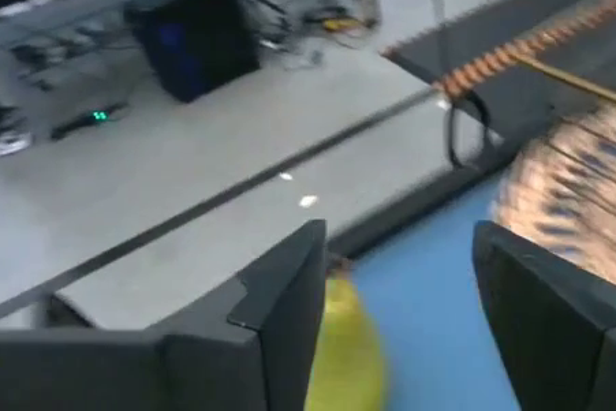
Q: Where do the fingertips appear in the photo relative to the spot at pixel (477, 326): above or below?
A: In the photo, the fingertips are above the spot at pixel (477, 326).
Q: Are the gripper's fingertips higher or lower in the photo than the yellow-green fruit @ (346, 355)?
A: In the photo, the gripper's fingertips appear higher than the yellow-green fruit @ (346, 355).
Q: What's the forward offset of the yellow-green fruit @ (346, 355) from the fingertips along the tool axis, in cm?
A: The yellow-green fruit @ (346, 355) is 7.3 cm ahead.
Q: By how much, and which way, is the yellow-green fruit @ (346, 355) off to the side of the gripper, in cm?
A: From here, 1.8 cm left.
